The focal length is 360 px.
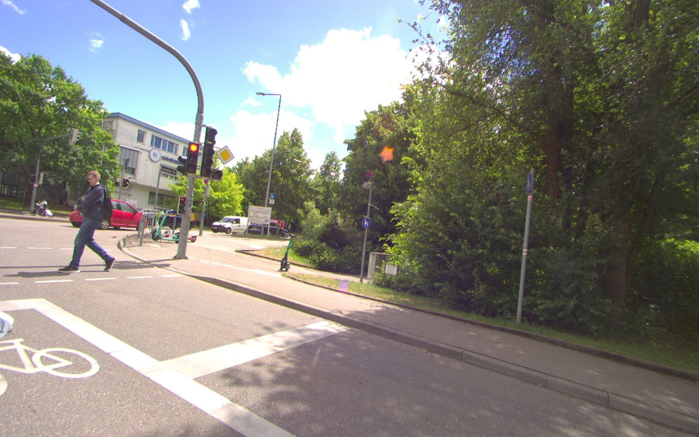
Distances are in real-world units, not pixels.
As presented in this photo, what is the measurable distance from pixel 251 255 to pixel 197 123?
7.65 meters

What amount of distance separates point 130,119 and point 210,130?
36.3m

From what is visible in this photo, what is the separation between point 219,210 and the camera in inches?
1798

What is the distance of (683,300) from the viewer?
9232 millimetres

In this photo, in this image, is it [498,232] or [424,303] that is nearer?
[498,232]

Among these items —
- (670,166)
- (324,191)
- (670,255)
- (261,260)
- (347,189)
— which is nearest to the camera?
(670,166)

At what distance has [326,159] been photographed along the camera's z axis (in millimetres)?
36444

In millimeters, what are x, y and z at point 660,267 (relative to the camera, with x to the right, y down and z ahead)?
(9417, 1161, 10931)

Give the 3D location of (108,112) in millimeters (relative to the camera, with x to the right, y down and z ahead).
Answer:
(-22252, -10208, 32902)

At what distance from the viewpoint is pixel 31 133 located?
1096 inches

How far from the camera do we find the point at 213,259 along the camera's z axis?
1129 centimetres

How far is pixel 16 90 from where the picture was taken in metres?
27.1

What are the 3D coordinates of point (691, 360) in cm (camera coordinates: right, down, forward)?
(608, 227, 642)

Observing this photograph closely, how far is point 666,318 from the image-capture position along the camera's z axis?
8360mm

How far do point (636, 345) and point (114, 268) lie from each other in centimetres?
1072

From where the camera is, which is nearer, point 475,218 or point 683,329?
point 475,218

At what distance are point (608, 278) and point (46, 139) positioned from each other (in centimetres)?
3693

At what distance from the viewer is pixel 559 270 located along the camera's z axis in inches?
292

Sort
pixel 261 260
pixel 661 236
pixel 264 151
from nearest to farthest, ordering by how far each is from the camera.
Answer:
1. pixel 661 236
2. pixel 261 260
3. pixel 264 151

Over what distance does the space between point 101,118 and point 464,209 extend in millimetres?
36529

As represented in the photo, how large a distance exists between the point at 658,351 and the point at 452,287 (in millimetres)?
3912

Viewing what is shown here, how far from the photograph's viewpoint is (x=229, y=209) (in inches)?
1818

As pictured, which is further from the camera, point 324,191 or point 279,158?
point 324,191
